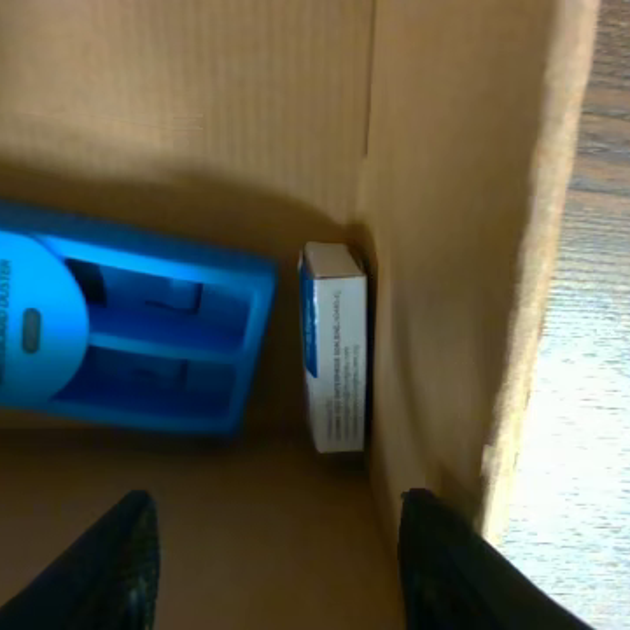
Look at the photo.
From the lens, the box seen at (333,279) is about 14 cm away.
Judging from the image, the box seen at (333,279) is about 6 cm long.
